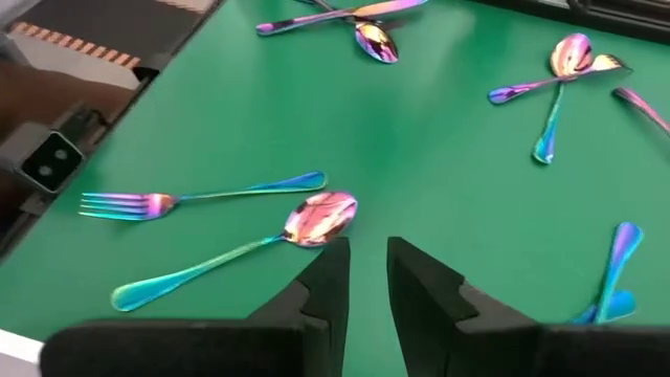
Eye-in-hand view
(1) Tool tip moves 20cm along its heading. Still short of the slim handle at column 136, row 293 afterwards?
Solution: No
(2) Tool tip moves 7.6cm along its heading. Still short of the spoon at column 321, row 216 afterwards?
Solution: Yes
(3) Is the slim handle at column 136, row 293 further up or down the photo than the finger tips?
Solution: In the photo, the slim handle at column 136, row 293 appears further down.
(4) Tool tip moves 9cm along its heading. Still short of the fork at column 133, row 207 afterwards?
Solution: Yes
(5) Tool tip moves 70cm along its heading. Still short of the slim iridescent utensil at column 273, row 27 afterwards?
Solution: No
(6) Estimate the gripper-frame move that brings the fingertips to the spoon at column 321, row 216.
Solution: The hand-frame displacement from the fingertips to the spoon at column 321, row 216 is 0.8in to the left, 2.4in down and 6.1in forward.
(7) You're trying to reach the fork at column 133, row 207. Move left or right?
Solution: Left, as far as I can tell.
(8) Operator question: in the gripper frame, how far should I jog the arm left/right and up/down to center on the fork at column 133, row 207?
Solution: The alignment correction needed for the fork at column 133, row 207 in the gripper frame is 7.1in to the left and 2.3in down.
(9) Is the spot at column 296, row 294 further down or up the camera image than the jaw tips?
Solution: The spot at column 296, row 294 is further down in the camera image.
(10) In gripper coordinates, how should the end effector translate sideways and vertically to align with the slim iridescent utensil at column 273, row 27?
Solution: The gripper should go 3.4in to the left and 3.8in up.
